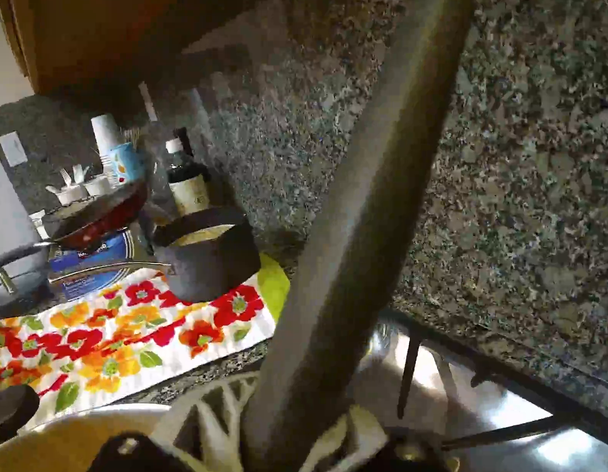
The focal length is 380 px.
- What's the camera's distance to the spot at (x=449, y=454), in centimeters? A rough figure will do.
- 24 cm.
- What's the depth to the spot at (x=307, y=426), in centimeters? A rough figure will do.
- 8 cm.
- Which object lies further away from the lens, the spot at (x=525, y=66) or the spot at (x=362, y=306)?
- The spot at (x=525, y=66).
